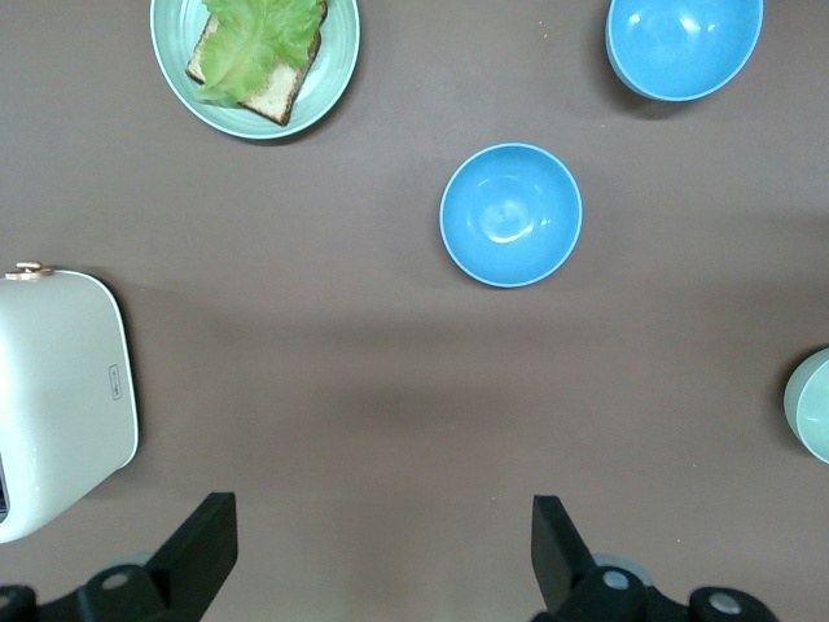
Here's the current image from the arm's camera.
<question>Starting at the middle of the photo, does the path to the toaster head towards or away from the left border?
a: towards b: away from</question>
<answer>a</answer>
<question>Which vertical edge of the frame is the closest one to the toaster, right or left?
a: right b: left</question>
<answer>b</answer>
